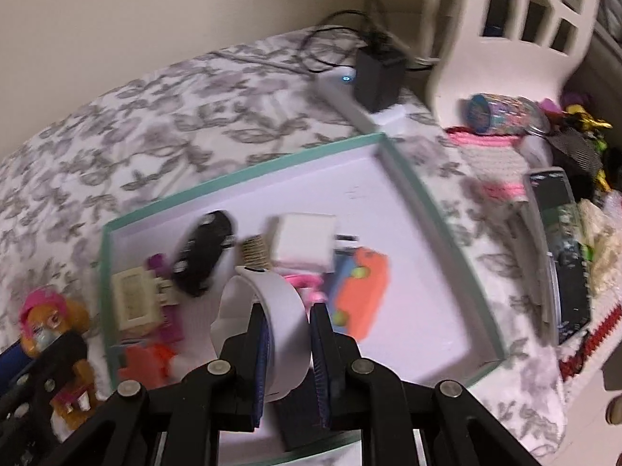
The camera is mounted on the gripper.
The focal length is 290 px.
If a flashlight at the black toy car at (206, 243) were aimed straight at the white power strip at (335, 83), which way across the photo would its beam point, left or right?
A: right
B: left
A
If the black toy car at (206, 243) tows the white power strip at (335, 83) behind it, which way is the pair heading in the image, left or right?
A: left
B: right
A
Suppose the image is a map with north at the bottom. Is the black toy car at (206, 243) north of the white power strip at (335, 83)?
A: no
B: yes
B
A graduated filter darkens the photo progressively toward its top edge. Which of the black toy car at (206, 243) or the white power strip at (335, 83) gets darkened more?
A: the black toy car
B: the white power strip
B
